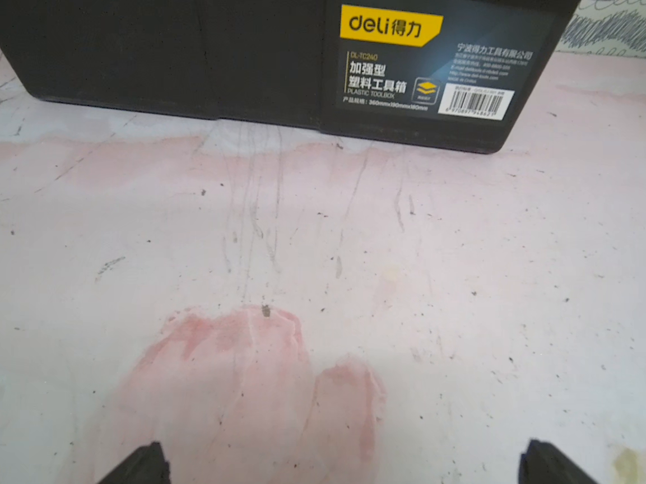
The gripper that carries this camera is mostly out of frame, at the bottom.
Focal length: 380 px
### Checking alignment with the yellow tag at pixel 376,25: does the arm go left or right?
right

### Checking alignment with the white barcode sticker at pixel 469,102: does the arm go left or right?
right

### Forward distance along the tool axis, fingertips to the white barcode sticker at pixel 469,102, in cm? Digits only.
19

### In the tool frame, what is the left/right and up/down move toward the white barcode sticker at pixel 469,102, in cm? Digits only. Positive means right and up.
[8, 6]

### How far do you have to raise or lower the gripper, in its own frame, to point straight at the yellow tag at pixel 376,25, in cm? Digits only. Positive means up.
10

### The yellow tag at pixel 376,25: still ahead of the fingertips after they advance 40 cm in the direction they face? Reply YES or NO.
NO

